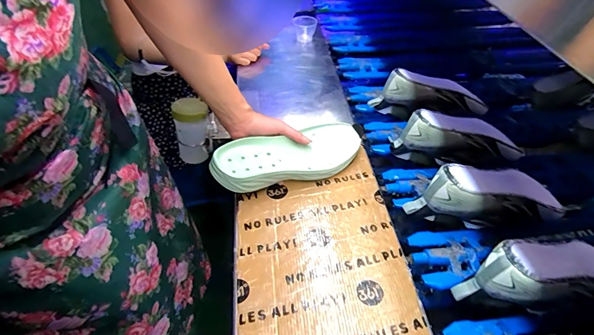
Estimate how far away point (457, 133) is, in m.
0.598
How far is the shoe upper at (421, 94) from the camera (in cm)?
74.5
